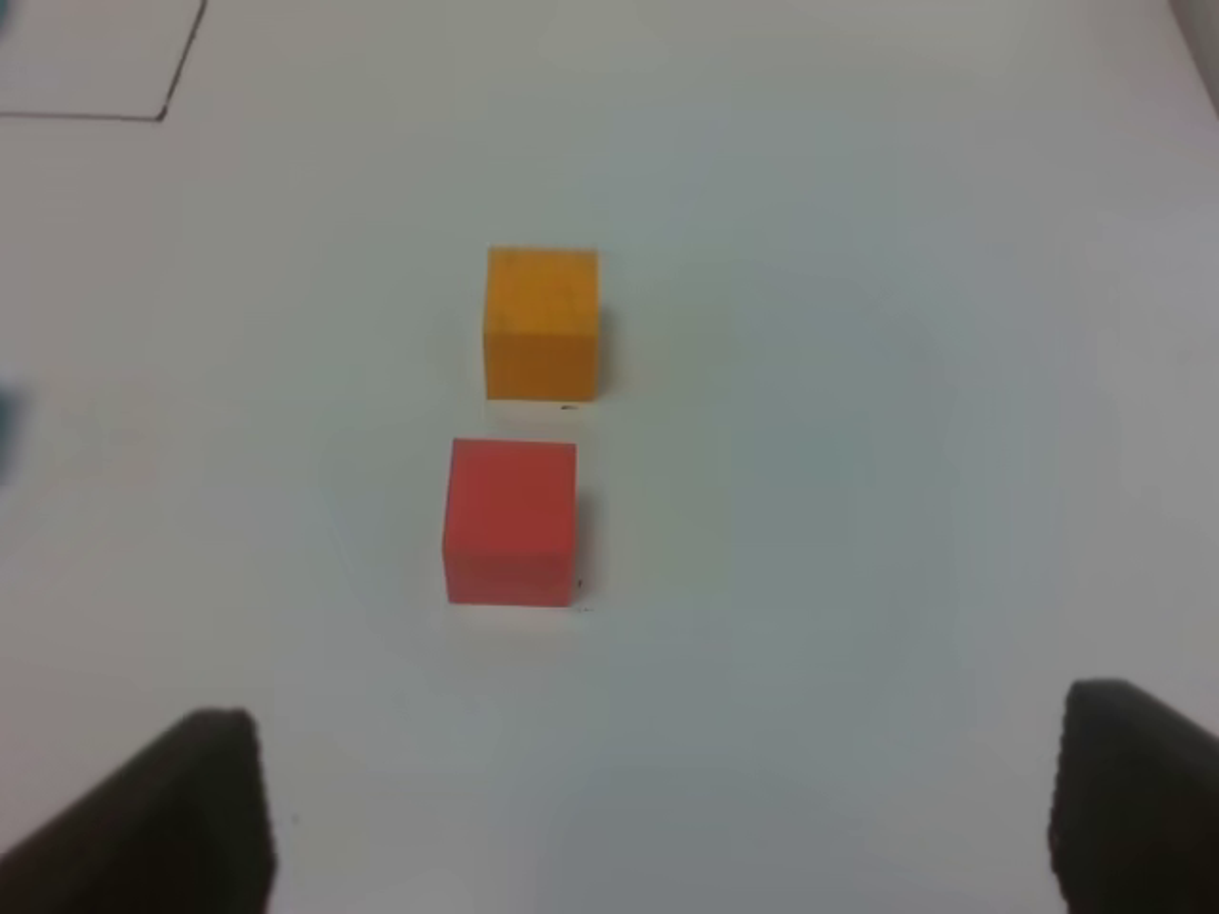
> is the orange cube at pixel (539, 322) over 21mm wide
Yep.
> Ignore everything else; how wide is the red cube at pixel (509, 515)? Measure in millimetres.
It measures about 40mm.
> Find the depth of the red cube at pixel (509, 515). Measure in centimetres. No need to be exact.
The red cube at pixel (509, 515) sits about 36cm away.
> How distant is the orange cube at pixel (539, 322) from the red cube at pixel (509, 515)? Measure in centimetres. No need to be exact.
8cm or so.
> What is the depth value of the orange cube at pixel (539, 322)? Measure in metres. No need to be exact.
It's about 0.41m away.
